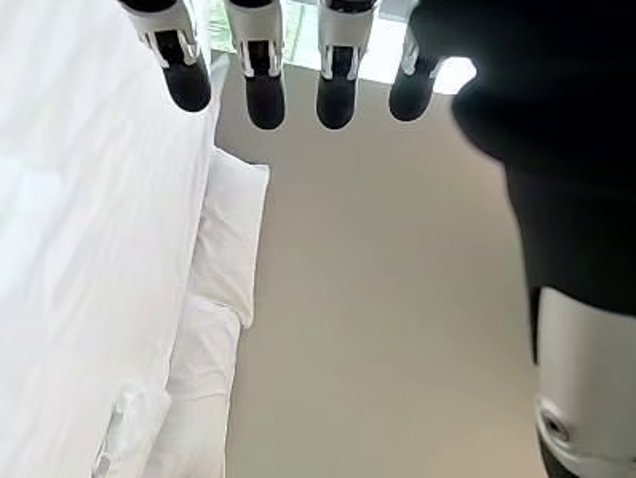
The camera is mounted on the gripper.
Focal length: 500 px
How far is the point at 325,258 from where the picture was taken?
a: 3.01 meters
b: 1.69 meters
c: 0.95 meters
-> b
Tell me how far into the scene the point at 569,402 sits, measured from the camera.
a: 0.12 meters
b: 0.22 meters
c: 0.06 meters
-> a
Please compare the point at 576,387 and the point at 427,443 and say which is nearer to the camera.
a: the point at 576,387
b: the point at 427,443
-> a
